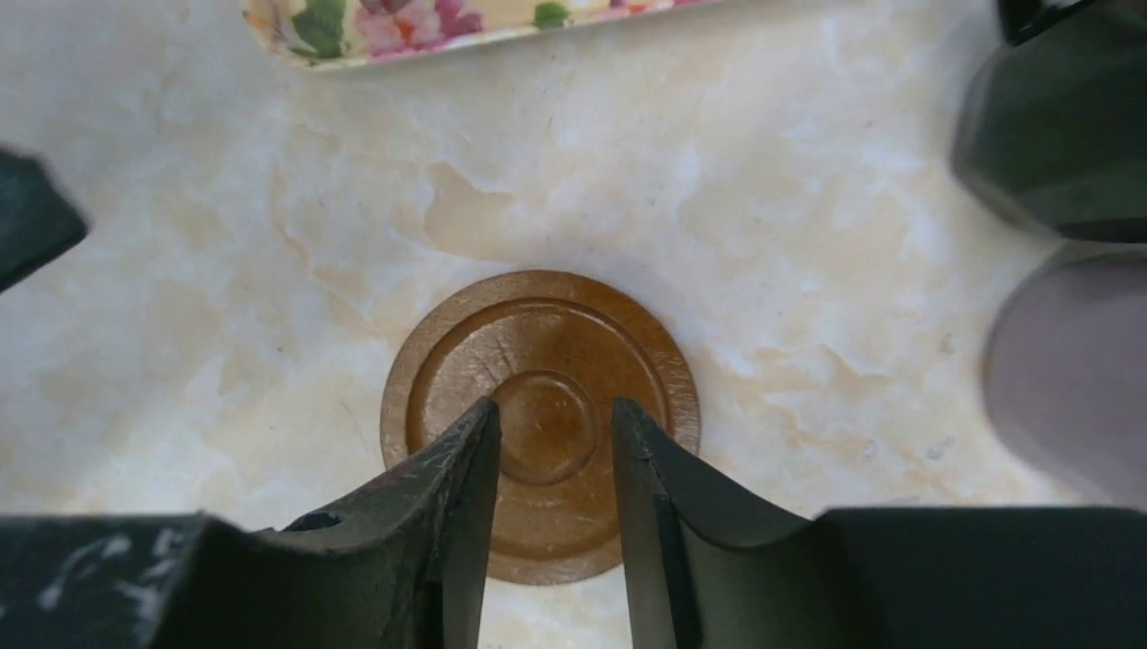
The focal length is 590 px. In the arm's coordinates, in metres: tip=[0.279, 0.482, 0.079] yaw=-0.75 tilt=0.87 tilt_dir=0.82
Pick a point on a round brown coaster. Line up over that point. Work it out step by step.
Round brown coaster: at (536, 338)
Where the gripper would land: (561, 388)
Gap right in the image: about -0.009 m
Gap up in the image: about 0.017 m
Image right, in the arm's axes = (cos(yaw), sin(yaw)) = (cos(-0.75), sin(-0.75)) = (0.732, -0.682)
Image up, in the arm's axes = (-sin(yaw), cos(yaw)) = (0.682, 0.732)
Move = gap right * image right + gap up * image up = -0.009 * (0.732, -0.682) + 0.017 * (0.682, 0.732) = (0.005, 0.019) m
Goal = tip + move = (0.279, 0.482) + (0.005, 0.019) = (0.284, 0.501) m
Distance to move = sqrt(0.005^2 + 0.019^2) = 0.01965 m
Lined up before moving (within 0.02 m)? 0.01965 < 0.02, so yes
